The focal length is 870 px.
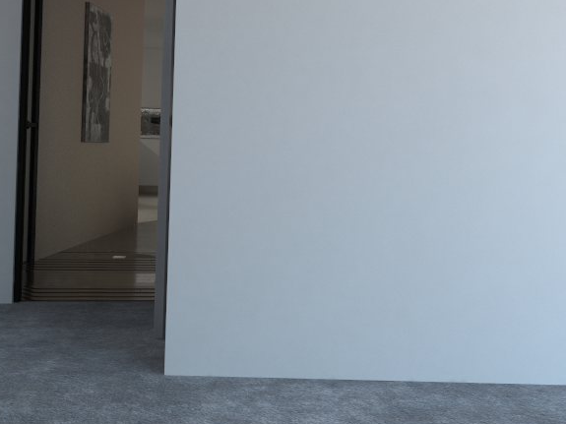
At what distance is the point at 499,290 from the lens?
323 cm

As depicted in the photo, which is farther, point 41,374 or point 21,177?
point 21,177

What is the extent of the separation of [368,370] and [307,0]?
1.40 meters

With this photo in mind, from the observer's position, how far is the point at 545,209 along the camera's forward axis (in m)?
3.19

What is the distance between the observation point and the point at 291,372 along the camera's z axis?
3.29 m

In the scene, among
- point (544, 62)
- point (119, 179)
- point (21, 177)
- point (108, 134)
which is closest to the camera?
point (544, 62)

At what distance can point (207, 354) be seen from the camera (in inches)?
130

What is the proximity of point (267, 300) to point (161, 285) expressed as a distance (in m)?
0.78

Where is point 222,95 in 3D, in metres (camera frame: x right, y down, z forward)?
(-0.22, -0.43, 3.23)

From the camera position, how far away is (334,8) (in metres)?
3.19

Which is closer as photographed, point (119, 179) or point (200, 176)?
point (200, 176)

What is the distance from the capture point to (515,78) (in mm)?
3166

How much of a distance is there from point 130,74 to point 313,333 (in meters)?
6.13

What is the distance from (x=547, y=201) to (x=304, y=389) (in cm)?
113

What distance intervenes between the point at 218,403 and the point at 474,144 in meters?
1.31

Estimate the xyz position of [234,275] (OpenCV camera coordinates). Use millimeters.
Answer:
(-177, 236, 3280)

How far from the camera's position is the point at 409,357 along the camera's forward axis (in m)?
3.26

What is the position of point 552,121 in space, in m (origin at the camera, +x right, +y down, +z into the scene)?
(1.01, -0.34, 3.17)

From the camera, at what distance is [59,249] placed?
6913 millimetres

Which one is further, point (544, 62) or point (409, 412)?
point (544, 62)

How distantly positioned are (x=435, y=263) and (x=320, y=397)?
66 cm

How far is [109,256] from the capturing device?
6.71 metres

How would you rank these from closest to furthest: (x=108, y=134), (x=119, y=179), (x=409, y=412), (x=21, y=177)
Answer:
(x=409, y=412) → (x=21, y=177) → (x=108, y=134) → (x=119, y=179)
